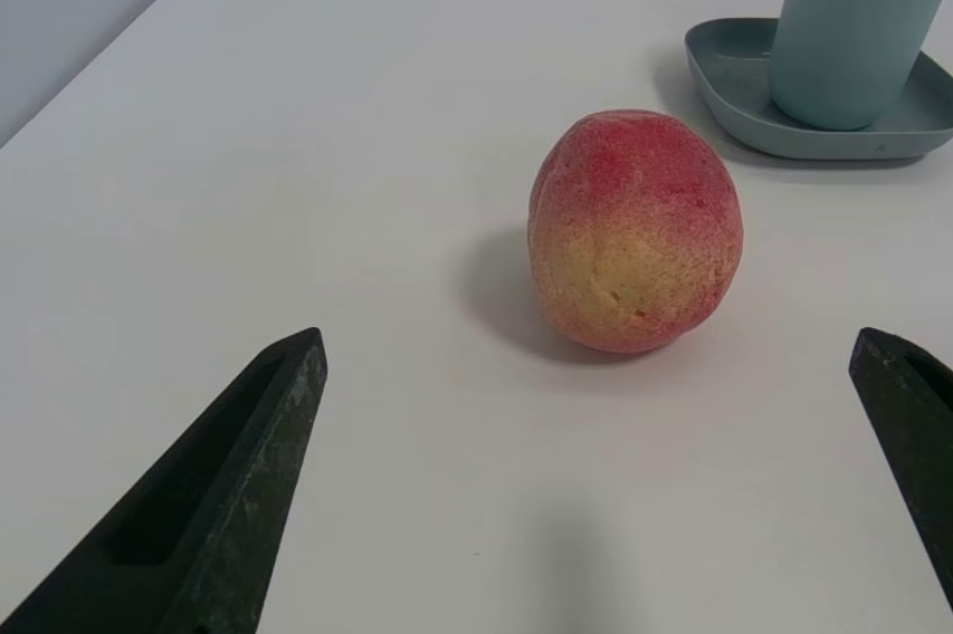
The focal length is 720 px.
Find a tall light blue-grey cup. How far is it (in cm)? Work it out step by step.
Location: (859, 6)
Endpoints: (781, 15), (918, 52)
Apparent size = √((918 - 781)² + (52 - 15)²) = 142 px
Physical size ≈ 6.5 cm
Distance from the camera = focal length × physical size / apparent size = 720 × 6.5 / 142 = 33.0 cm
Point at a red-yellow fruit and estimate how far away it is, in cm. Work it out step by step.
Location: (636, 220)
Endpoints: (635, 111), (635, 352)
Apparent size = 352 - 111 = 241 px
Physical size ≈ 7.4 cm
Distance from the camera = focal length × physical size / apparent size = 720 × 7.4 / 241 = 22.1 cm
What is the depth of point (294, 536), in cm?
19.5
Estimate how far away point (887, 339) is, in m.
0.118
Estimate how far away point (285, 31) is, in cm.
43.6
